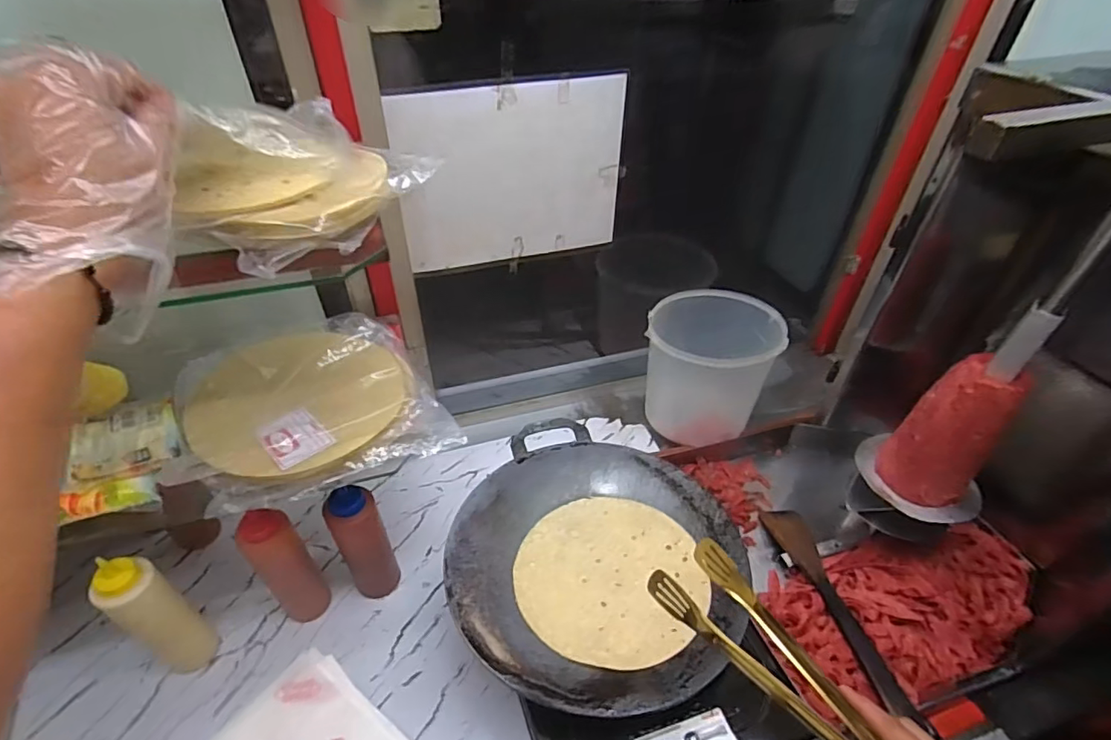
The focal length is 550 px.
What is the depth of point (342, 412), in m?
0.58
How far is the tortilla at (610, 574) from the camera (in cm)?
60.6
